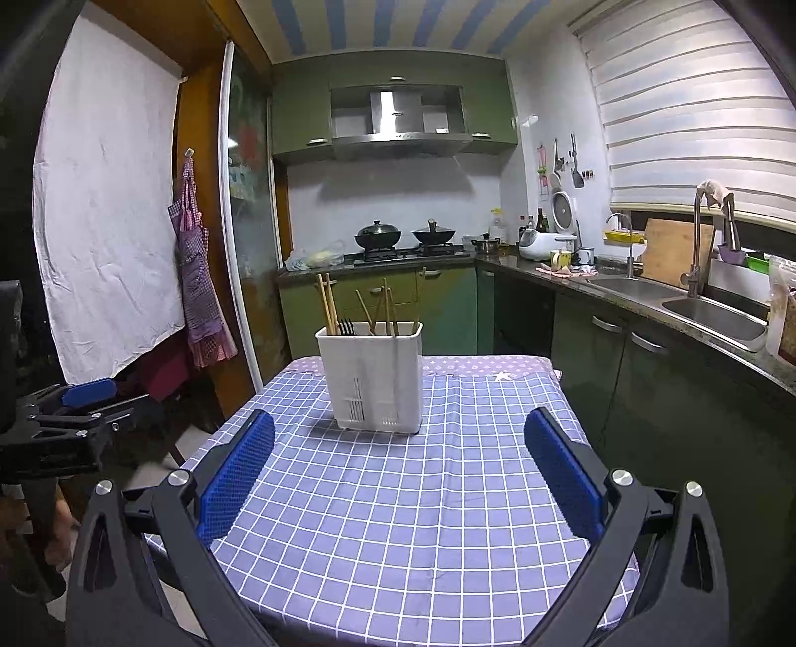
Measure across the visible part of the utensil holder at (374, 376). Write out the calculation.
Physical size ≈ 14.0 cm
Edge pixels: (325, 378), (421, 377)
Size in the image = sqrt((421 - 325)^2 + (378 - 377)^2) = 96 px
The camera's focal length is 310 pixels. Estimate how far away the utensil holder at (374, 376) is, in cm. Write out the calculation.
Depth = focal length * physical size / size in the image = 310 * 14.0 / 96 = 45.2 cm
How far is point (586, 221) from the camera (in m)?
1.438
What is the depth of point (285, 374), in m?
0.675
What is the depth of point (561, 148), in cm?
148.2
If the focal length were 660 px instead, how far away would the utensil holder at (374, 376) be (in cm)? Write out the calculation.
Depth = focal length * physical size / size in the image = 660 * 14.0 / 96 = 96.2 cm
